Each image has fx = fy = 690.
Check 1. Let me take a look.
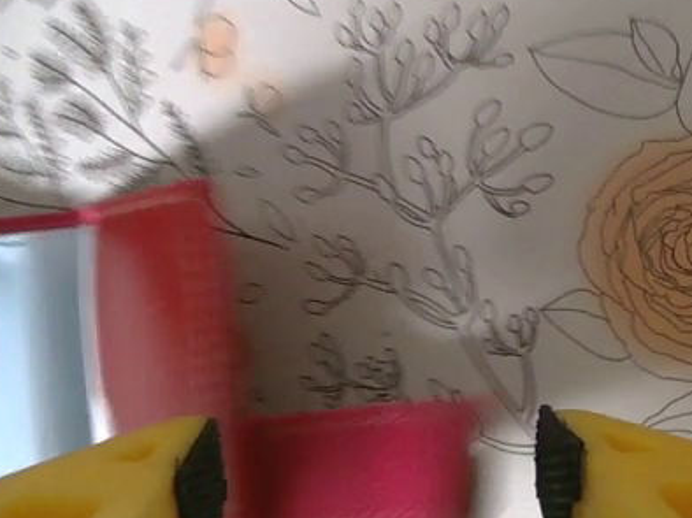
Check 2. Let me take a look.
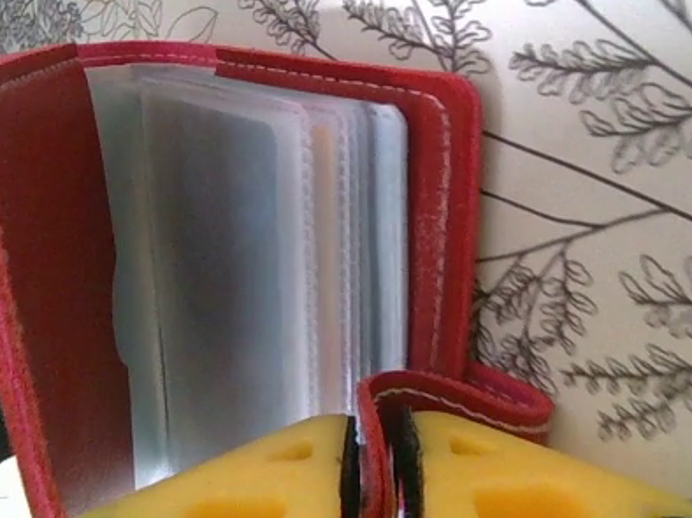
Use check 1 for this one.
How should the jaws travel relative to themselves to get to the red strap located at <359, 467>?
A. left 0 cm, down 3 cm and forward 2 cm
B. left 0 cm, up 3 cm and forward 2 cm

A

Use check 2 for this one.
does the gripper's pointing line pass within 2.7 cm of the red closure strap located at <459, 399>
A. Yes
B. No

A

